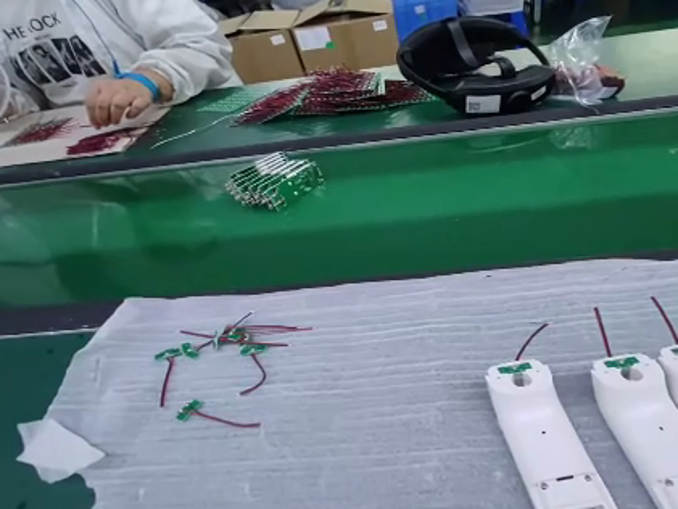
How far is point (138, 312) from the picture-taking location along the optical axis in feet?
1.318

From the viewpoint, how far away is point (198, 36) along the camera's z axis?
3.029 ft

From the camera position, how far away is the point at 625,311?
0.990 feet

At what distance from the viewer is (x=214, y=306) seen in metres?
0.397

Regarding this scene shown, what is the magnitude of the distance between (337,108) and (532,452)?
63.1 cm

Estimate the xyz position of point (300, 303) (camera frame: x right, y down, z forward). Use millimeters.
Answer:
(-26, 49, 379)

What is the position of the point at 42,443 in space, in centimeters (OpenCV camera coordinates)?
(-17.2, 14.9, 31.6)

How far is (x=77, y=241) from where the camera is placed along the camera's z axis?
920 millimetres

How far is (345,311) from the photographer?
363 mm

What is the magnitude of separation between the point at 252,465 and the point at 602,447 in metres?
0.188

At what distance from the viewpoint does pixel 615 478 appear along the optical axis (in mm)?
225

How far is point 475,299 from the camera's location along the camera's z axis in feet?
1.105

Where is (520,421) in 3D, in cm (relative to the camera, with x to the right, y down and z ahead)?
(9.4, 11.5, 24.7)

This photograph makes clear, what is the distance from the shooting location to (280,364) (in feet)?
1.113
